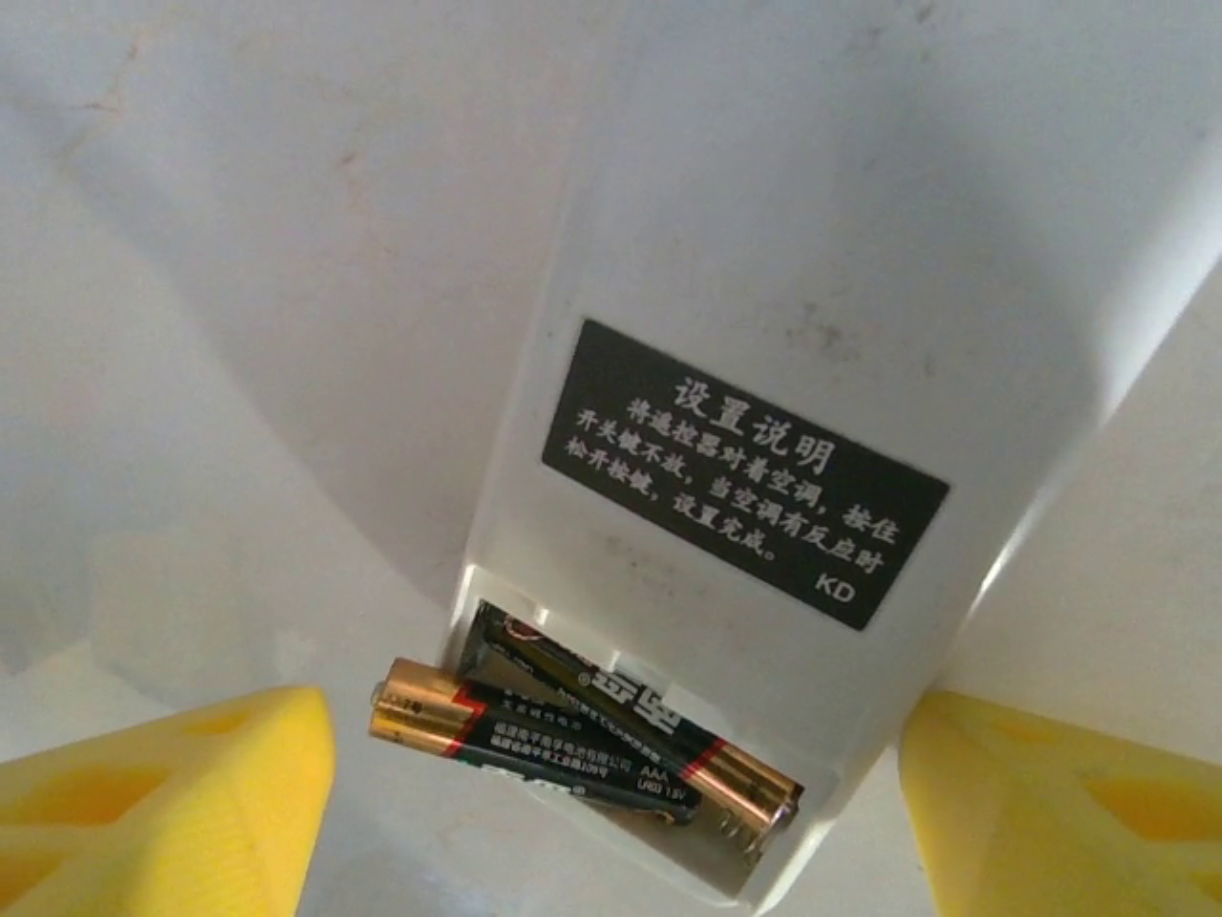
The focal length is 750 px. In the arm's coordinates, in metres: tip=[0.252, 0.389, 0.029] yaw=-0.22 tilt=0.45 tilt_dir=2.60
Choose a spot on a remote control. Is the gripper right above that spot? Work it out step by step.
Remote control: pixel (764, 251)
Where the gripper would land: (618, 726)
Offset right in the picture: about 0.016 m
Offset up in the picture: about 0.058 m
Picture right, in the arm's axes = (cos(yaw), sin(yaw)) = (cos(-0.22), sin(-0.22)) = (0.976, -0.218)
Picture up, in the arm's axes = (-sin(yaw), cos(yaw)) = (0.218, 0.976)
Move = offset right * picture right + offset up * picture up = 0.016 * (0.976, -0.218) + 0.058 * (0.218, 0.976) = (0.028, 0.053) m
Goal = tip + move = (0.252, 0.389) + (0.028, 0.053) = (0.280, 0.442) m
Distance to move = sqrt(0.028^2 + 0.053^2) = 0.060 m
Lined up (within 0.02 m)? 0.060 >= 0.02, so no
